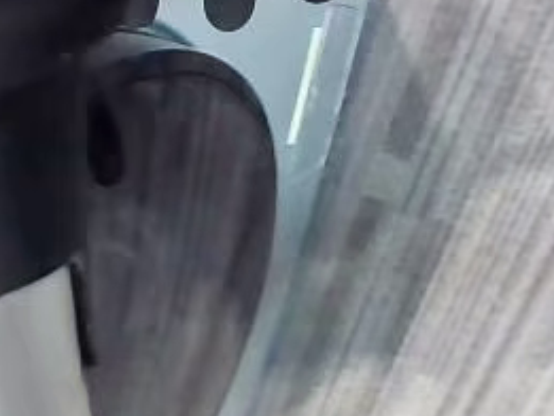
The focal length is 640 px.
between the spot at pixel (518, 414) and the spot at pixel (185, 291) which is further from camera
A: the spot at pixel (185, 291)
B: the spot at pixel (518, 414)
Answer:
B
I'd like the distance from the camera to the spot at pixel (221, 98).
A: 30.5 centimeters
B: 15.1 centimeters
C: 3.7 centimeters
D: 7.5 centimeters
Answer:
A
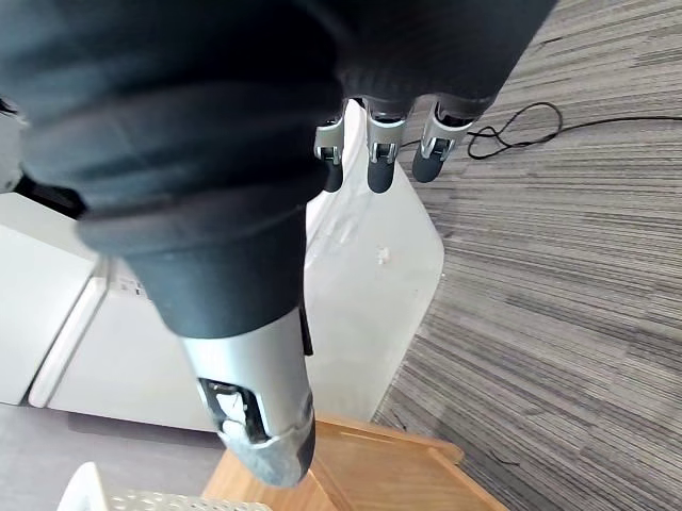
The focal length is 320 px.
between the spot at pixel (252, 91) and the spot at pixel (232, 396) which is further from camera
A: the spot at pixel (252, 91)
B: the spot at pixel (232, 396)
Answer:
B
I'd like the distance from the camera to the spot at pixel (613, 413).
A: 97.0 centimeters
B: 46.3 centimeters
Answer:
B
